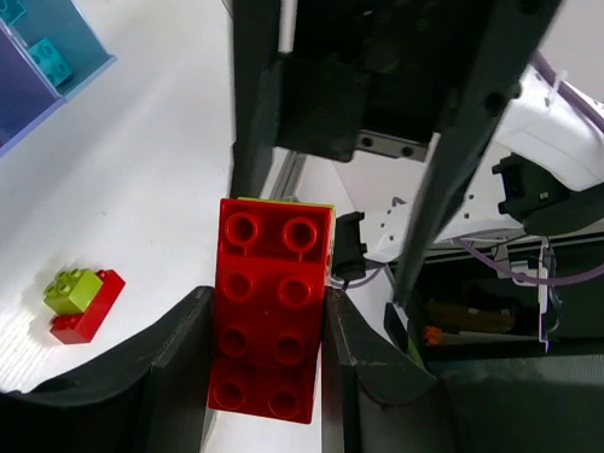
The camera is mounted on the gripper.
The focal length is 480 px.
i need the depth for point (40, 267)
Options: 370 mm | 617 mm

370 mm

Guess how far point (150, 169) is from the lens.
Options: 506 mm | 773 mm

506 mm

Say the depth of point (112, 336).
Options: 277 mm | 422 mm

422 mm

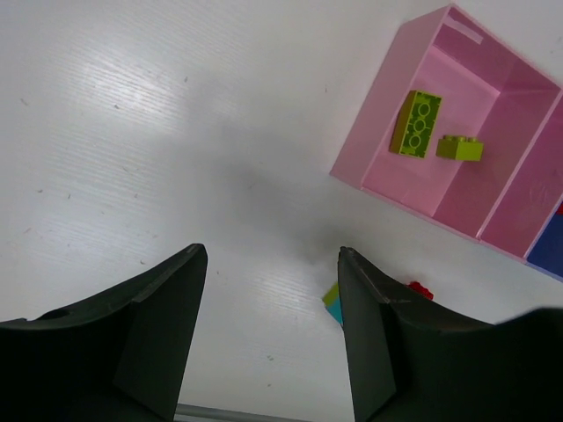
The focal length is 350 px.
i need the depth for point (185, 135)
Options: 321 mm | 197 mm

321 mm

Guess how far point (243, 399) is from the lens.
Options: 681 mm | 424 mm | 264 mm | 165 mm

424 mm

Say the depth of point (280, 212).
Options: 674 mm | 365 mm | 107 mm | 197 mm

365 mm

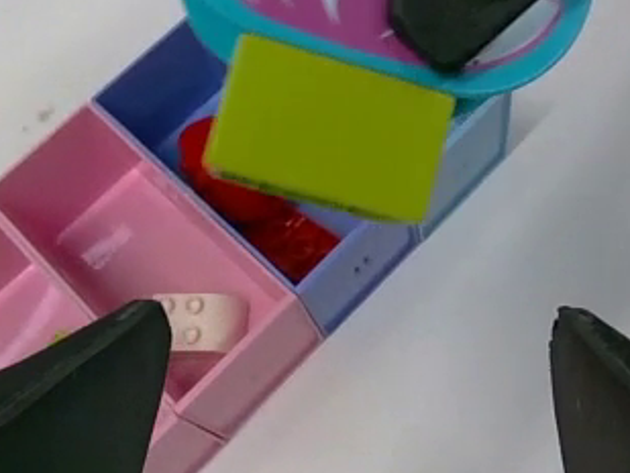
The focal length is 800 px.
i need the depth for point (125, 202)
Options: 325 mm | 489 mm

489 mm

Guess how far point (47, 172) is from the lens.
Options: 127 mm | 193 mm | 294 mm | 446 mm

446 mm

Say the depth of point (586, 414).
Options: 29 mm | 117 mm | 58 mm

117 mm

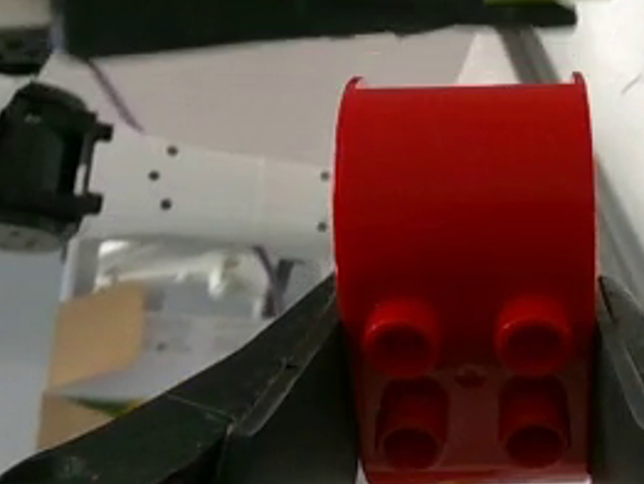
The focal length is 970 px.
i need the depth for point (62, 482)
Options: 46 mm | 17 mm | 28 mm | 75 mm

75 mm

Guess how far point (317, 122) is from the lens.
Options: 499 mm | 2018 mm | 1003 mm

1003 mm

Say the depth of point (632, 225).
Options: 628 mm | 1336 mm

628 mm

